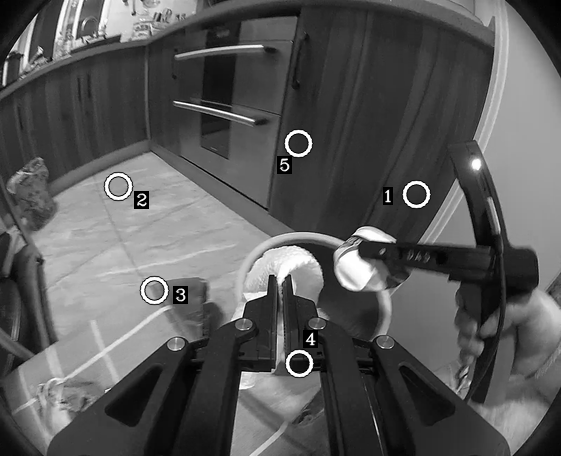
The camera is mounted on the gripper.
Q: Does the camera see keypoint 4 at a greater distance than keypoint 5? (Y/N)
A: N
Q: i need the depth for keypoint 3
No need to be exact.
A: 12 in
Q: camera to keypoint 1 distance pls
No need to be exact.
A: 15 in
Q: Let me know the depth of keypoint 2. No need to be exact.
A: 35 in
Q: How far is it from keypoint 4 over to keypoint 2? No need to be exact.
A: 48 in
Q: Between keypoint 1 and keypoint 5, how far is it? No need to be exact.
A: 12 in
